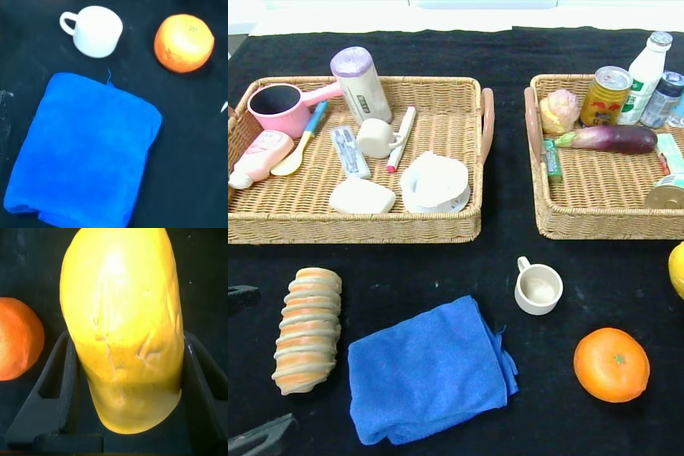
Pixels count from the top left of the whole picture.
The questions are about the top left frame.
Let me know whether the cream cup @ [97, 31] exceeds 2.6 cm in width.
[A] No
[B] Yes
B
Camera distance of the cream cup @ [97, 31]?
[A] 18.9 cm
[B] 36.6 cm
[C] 9.7 cm
[D] 71.0 cm
B
